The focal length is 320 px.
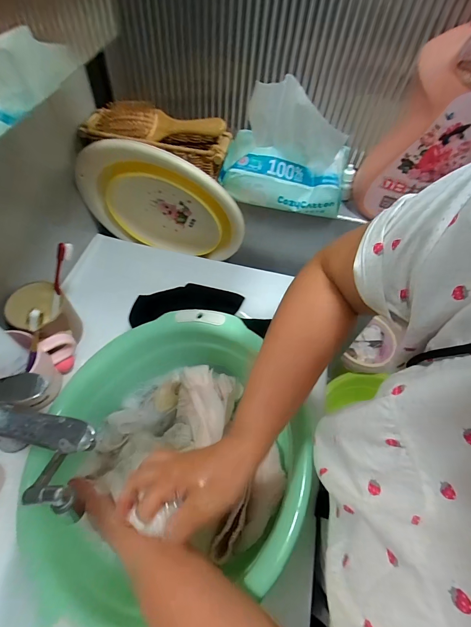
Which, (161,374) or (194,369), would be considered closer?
(194,369)

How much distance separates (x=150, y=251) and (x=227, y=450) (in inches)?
18.80

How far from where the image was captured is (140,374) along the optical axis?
0.538 meters

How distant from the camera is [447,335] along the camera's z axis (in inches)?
8.48

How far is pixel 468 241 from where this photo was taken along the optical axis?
19.0cm

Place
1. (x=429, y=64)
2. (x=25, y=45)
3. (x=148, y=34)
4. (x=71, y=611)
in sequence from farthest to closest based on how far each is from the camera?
(x=148, y=34) > (x=25, y=45) > (x=429, y=64) > (x=71, y=611)

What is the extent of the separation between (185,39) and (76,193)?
30.9 cm

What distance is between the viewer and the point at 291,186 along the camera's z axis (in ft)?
1.666

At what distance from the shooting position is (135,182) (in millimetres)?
535

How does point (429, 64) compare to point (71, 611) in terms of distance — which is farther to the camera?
point (429, 64)

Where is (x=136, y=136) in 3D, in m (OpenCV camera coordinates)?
(-0.163, -0.292, 0.527)

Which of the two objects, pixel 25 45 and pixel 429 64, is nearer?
pixel 429 64

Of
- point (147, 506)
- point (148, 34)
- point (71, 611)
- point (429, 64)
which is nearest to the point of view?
point (147, 506)

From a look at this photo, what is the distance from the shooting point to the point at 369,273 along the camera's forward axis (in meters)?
0.261

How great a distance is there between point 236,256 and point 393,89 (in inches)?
14.27

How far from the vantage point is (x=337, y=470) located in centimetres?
27.6

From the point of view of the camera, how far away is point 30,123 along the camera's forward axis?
0.477 metres

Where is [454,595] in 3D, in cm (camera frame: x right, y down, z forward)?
(10.3, 13.3, 15.1)

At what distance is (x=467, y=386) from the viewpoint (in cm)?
17.9

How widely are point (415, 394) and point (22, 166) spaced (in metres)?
0.642

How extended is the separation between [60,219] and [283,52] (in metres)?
0.531

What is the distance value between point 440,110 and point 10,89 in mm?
645

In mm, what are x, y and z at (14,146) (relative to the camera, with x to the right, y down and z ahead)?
(-347, -262, 503)
